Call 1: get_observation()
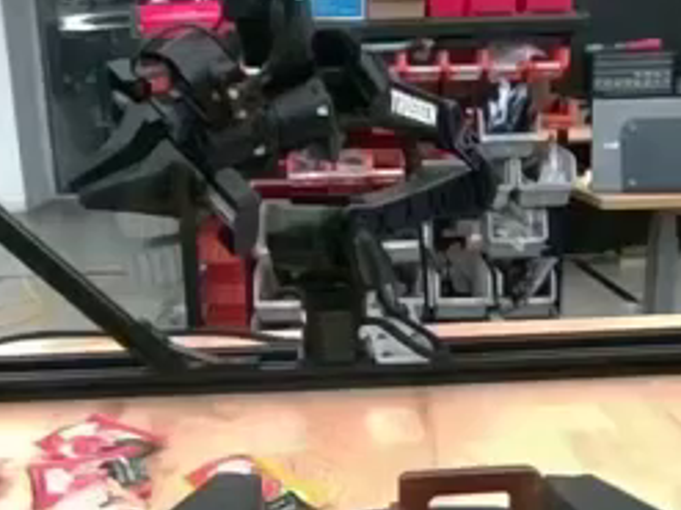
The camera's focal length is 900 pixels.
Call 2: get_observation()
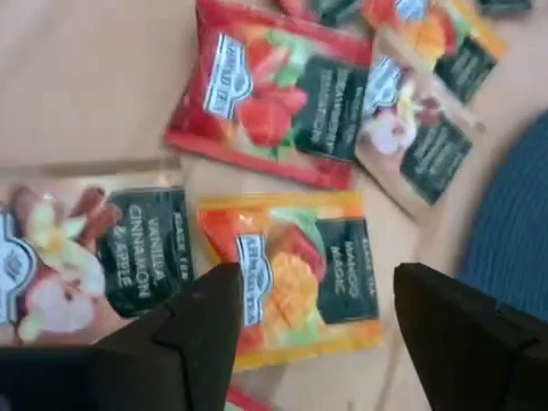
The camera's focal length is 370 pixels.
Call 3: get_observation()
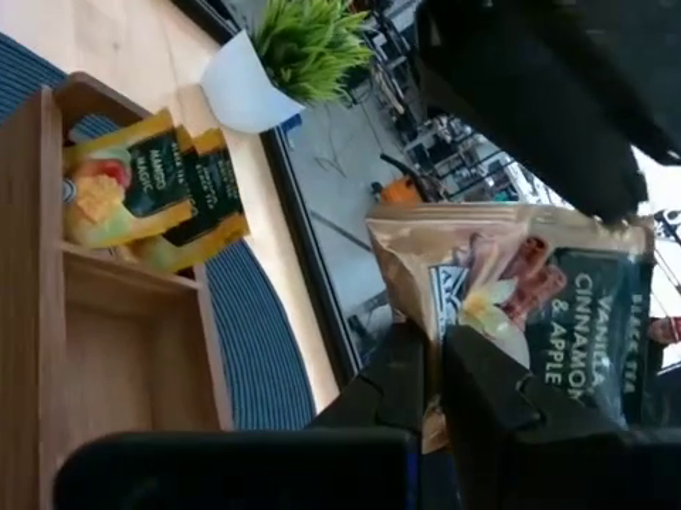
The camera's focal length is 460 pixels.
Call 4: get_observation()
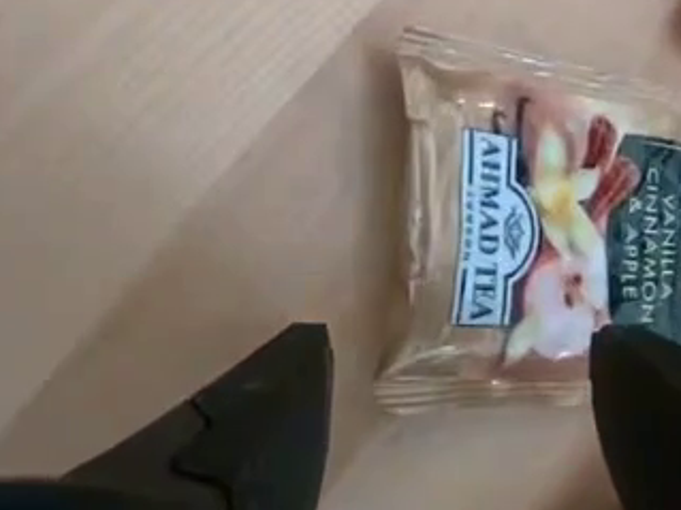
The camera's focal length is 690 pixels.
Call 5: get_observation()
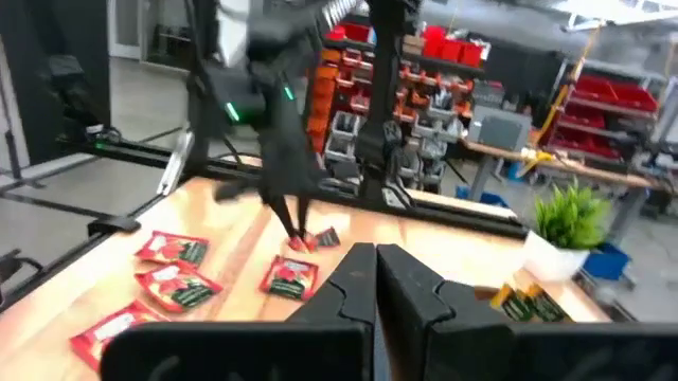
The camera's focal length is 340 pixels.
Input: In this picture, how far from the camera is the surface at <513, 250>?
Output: Somewhere near 2.1 feet.
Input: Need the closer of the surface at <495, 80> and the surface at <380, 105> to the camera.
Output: It looks like the surface at <380, 105> is nearer.
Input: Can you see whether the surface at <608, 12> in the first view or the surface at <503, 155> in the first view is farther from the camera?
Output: The surface at <608, 12> in the first view is deeper.
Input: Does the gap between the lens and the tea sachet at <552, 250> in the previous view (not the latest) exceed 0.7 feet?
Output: No.
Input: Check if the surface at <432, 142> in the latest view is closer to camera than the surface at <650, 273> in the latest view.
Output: Yes.
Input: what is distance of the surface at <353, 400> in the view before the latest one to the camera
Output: 0.4 feet, roughly.
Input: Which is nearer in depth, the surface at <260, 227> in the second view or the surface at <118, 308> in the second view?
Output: Should be the surface at <118, 308> in the second view.
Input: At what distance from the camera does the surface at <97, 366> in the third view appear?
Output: The depth is 0.7 feet.
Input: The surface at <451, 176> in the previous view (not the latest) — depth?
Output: I'd estimate 0.4 feet.
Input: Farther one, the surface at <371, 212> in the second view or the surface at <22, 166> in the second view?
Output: The surface at <371, 212> in the second view lies farther out.
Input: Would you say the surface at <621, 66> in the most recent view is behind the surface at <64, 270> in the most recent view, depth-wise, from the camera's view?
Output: Yes.
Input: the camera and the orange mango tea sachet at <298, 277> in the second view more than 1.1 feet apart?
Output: No.
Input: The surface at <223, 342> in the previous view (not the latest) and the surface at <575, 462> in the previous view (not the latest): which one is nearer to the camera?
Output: The surface at <223, 342> in the previous view (not the latest) is nearer the lens.
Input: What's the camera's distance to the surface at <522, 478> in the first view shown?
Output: I'd say 1.4 feet.
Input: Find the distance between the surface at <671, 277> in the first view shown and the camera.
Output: Depth: 8.4 feet.
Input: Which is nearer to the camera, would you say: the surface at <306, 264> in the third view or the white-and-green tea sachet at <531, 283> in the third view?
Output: The white-and-green tea sachet at <531, 283> in the third view.
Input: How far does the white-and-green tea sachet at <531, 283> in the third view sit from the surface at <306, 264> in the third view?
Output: Close to 1.1 feet.
